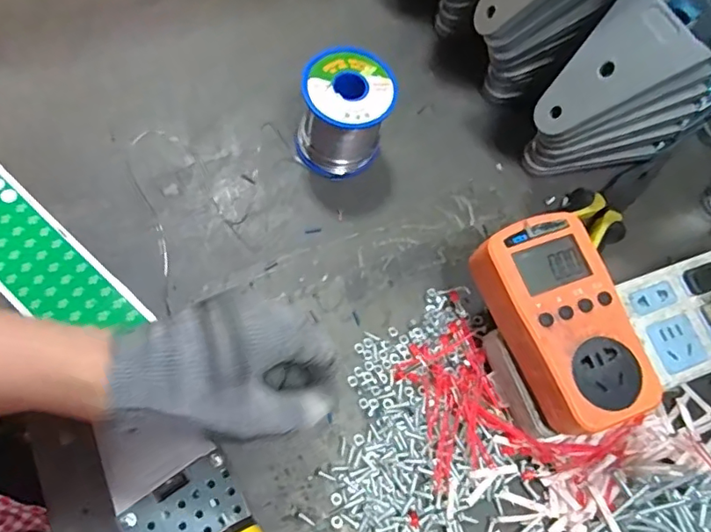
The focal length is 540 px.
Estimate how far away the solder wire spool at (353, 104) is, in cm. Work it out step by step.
Opposite edges: (345, 46), (345, 178)
Physical span ≈ 9.8 cm
Span in the image = 178 − 46 = 132 px
Distance = focal length × physical span ÷ span in the image = 540 × 9.8 ÷ 132 = 40.1 cm
